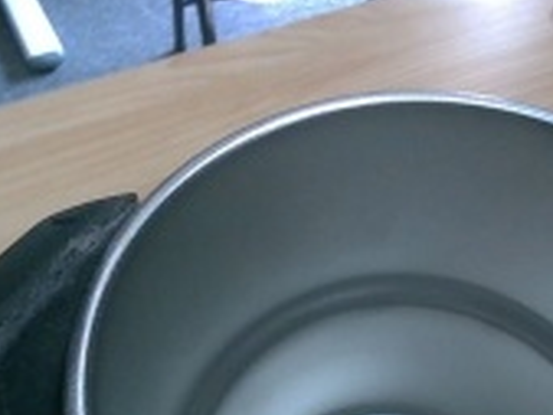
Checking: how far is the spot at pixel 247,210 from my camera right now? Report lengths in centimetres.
approx. 9 cm
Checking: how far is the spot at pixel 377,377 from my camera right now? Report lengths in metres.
approx. 0.11 m
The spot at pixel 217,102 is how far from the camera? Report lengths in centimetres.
approx. 36 cm
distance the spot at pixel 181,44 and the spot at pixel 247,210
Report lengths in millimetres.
approx. 1381 mm
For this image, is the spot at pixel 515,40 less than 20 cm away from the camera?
no
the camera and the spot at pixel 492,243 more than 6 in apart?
no
